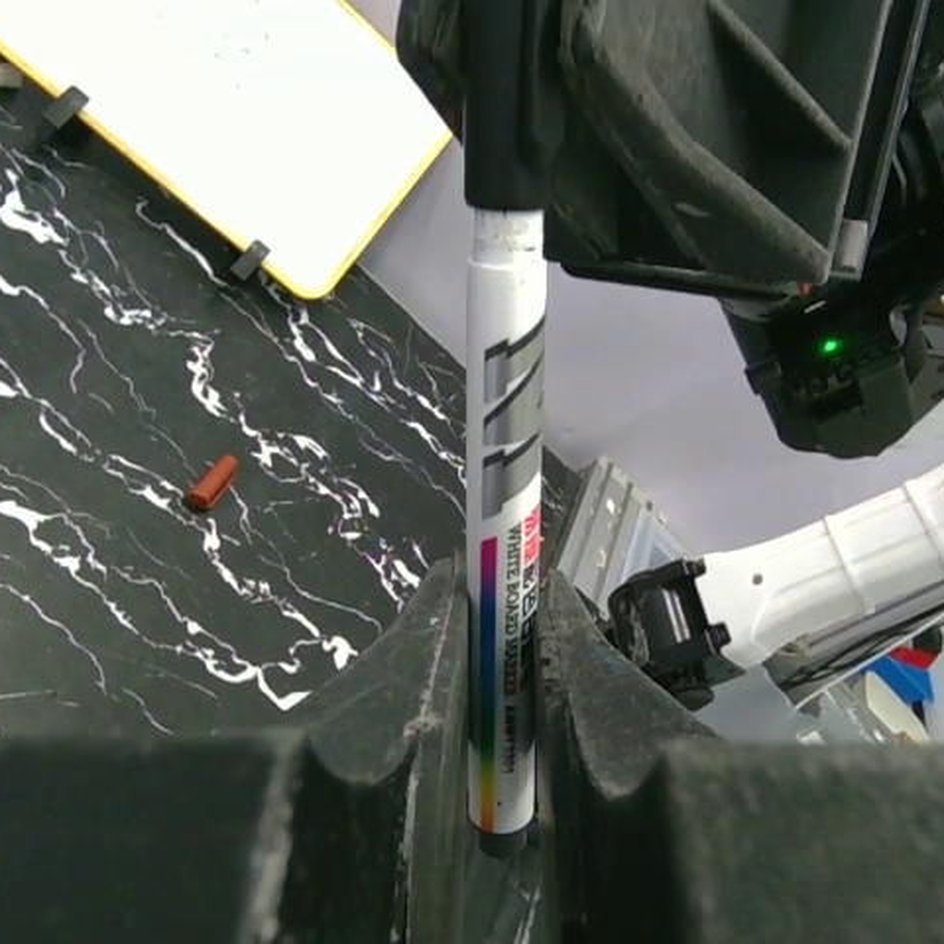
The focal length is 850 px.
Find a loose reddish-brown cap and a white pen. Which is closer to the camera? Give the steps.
Loose reddish-brown cap: at (211, 482), depth ≈ 49.7 cm
White pen: at (506, 394), depth ≈ 10.8 cm
Compare the depths: 10.8 < 49.7
Answer: white pen
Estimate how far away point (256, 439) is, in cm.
55.1
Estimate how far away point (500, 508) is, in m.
0.11
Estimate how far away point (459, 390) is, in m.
0.74
